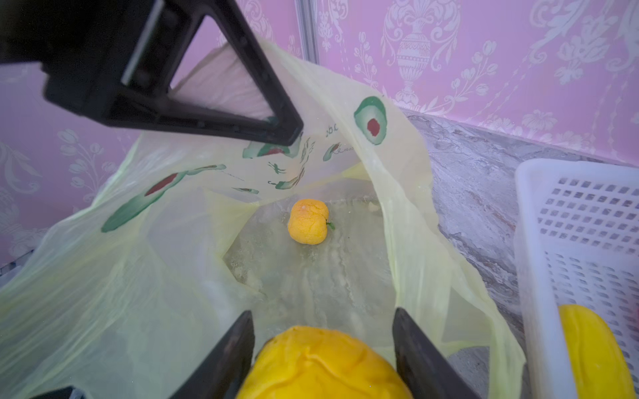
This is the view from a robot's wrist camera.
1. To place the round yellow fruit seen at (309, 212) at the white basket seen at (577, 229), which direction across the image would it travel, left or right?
right
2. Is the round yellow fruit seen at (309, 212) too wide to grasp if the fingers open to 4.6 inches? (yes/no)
No.
